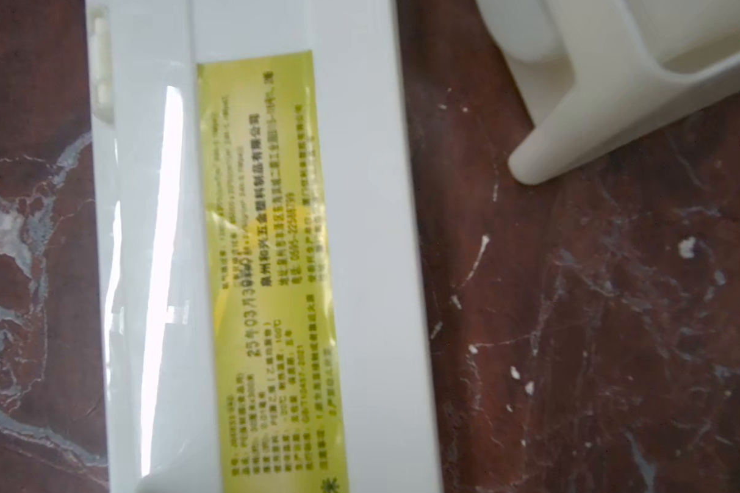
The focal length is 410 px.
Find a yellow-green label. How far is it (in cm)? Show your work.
Pixel: (284, 461)
Opposite edges: (216, 359), (336, 349)
Apparent size = sqrt((336 - 216)^2 + (359 - 349)^2) = 120 px
Real size ≈ 2.9 cm
Distance = focal length * real size / apparent size = 410 * 2.9 / 120 = 9.9 cm
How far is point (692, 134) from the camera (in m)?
0.131
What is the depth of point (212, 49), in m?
0.104
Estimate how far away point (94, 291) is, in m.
0.136
